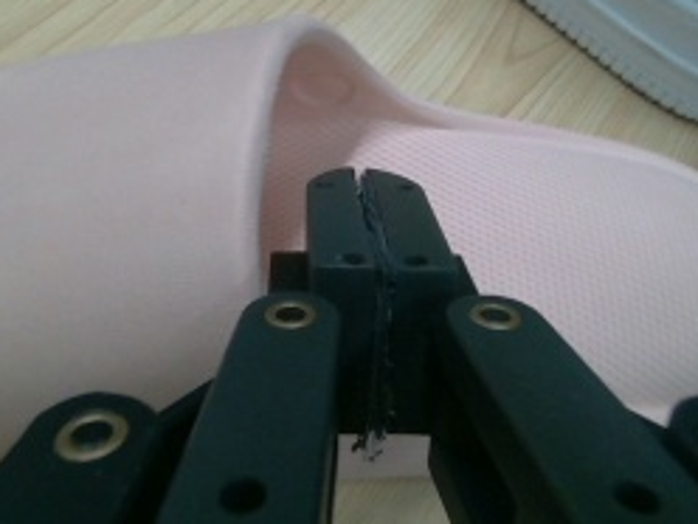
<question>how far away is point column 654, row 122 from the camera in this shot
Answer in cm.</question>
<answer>22.3 centimeters</answer>
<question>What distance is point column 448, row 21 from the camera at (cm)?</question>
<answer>22.8 centimeters</answer>
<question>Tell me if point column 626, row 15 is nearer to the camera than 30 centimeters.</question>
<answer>yes</answer>
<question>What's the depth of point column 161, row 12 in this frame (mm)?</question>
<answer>205 millimeters</answer>
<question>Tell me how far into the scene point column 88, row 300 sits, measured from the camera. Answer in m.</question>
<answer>0.100 meters</answer>
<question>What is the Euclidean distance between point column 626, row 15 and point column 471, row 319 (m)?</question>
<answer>0.180 meters</answer>
